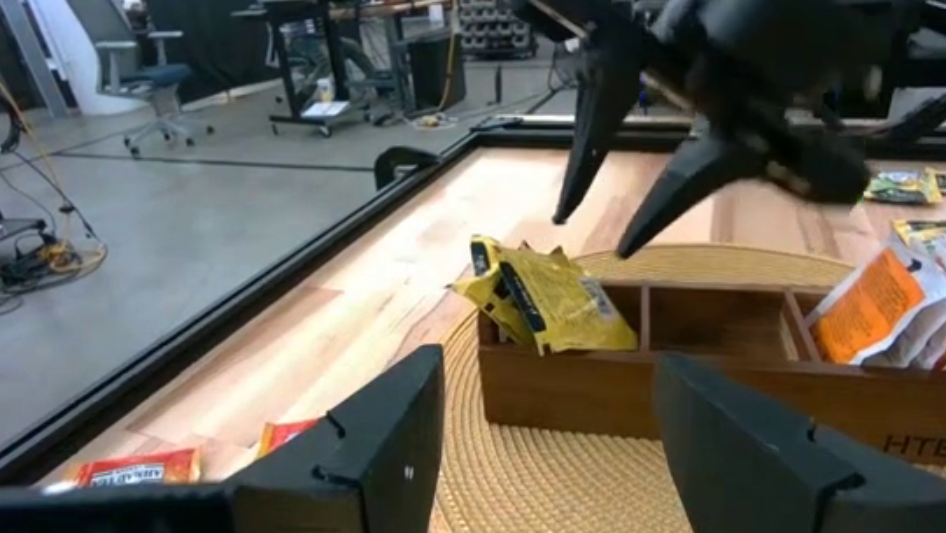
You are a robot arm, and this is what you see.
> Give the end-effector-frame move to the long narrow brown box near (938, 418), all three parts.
Right by 17.6 cm / down by 8.6 cm / forward by 10.9 cm.
